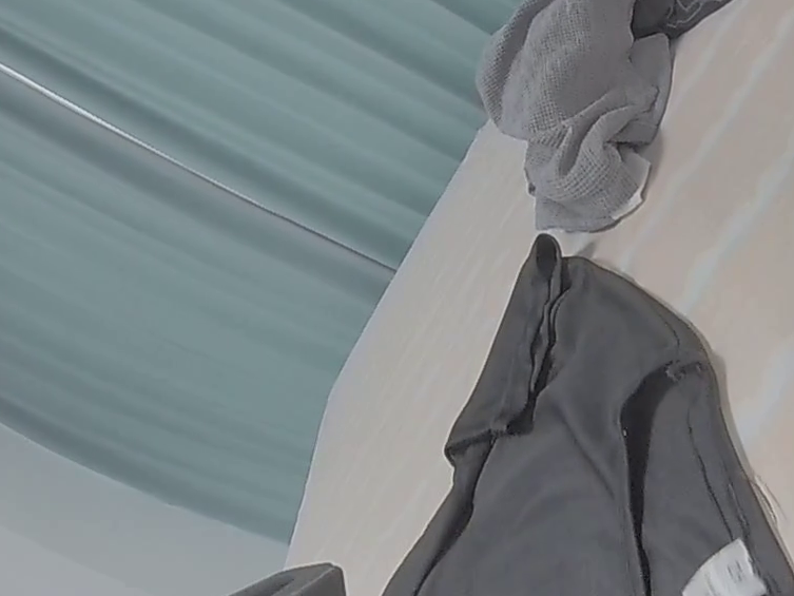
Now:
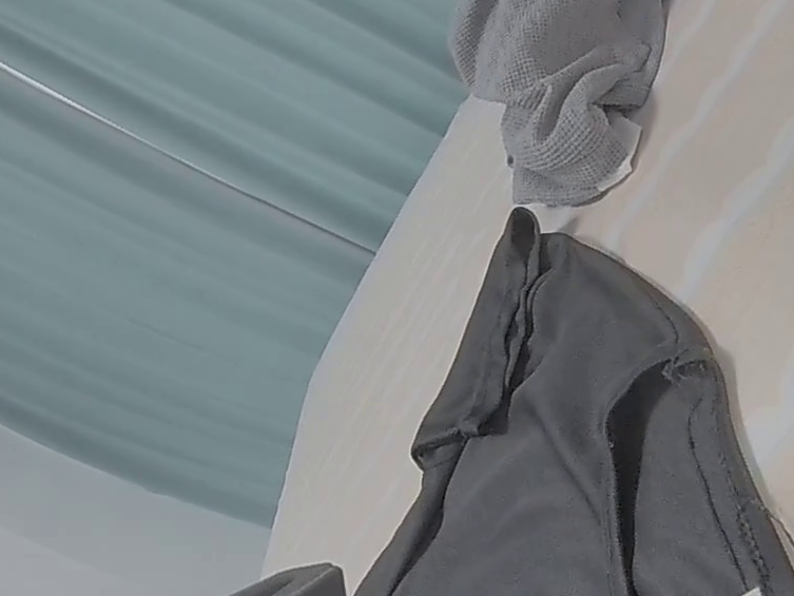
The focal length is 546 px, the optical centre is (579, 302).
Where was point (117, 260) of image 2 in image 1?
[139, 275]
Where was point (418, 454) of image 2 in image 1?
[450, 453]
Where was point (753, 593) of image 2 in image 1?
[736, 543]
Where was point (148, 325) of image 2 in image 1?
[168, 339]
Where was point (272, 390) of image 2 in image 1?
[289, 405]
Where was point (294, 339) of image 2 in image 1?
[312, 355]
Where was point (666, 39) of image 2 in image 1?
[672, 82]
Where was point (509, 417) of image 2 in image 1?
[535, 416]
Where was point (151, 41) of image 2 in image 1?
[176, 64]
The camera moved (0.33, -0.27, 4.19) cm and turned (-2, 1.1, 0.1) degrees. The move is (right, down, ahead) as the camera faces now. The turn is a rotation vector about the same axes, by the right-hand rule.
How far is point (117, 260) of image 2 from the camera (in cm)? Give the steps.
Same point in image 1: (139, 275)
Lens distortion: too large to triangulate
Estimated depth: about 148.3 cm
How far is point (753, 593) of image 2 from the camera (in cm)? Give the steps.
Same point in image 1: (736, 543)
Lens distortion: too large to triangulate
Estimated depth: about 13.3 cm
